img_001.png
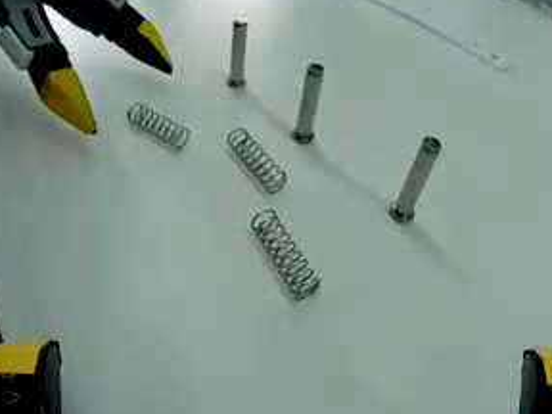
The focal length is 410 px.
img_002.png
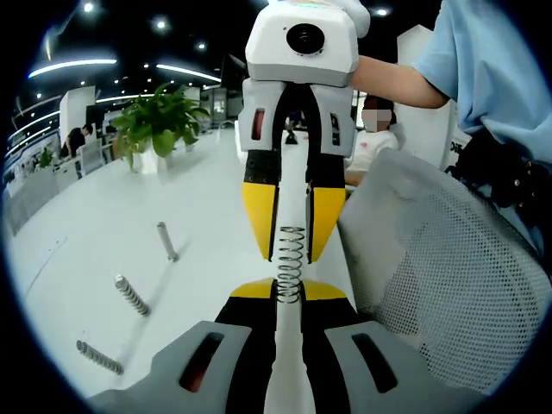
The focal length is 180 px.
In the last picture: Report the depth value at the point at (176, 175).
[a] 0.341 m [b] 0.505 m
[b] 0.505 m
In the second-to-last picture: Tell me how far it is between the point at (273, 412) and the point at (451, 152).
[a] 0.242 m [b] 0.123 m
[a] 0.242 m
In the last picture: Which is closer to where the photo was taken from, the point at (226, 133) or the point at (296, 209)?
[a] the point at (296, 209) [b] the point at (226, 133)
[a] the point at (296, 209)
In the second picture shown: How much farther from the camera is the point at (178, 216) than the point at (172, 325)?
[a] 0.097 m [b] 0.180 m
[b] 0.180 m
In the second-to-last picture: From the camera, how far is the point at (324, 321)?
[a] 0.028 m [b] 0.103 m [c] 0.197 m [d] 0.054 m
[c] 0.197 m
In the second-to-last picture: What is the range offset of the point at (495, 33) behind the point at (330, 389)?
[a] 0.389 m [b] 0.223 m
[a] 0.389 m
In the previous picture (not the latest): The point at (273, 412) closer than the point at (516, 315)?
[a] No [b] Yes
[b] Yes
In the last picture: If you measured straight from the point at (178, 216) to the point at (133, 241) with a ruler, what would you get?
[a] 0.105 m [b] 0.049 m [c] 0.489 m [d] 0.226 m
[a] 0.105 m
